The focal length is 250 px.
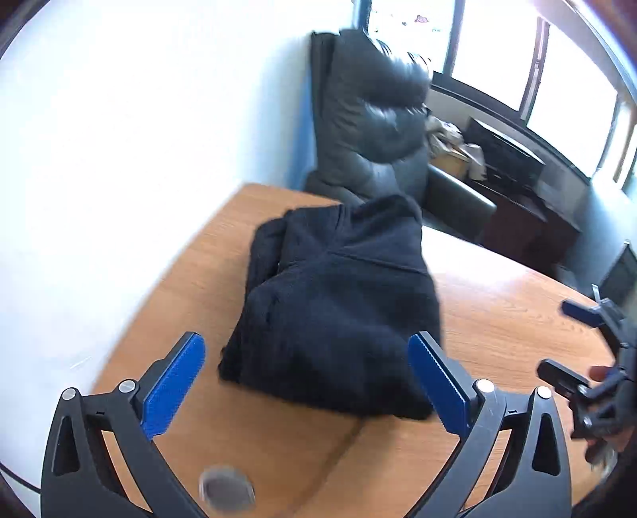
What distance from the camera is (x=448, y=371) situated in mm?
78

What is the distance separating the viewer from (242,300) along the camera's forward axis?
46.5 cm

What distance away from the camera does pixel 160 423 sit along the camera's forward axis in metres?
0.061

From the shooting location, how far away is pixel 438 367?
0.083 metres

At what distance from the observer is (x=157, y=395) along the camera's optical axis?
0.208 ft

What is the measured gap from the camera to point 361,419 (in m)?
0.330

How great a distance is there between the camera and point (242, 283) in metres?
0.492

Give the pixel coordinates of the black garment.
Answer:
(339, 302)

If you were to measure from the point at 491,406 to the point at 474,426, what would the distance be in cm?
1.3

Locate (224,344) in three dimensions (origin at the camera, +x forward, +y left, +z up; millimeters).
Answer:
(402, 160, -139)

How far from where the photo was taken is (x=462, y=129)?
1.437m

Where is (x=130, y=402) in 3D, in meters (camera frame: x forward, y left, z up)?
(0.053, 0.059, -0.044)

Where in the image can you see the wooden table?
(498, 302)
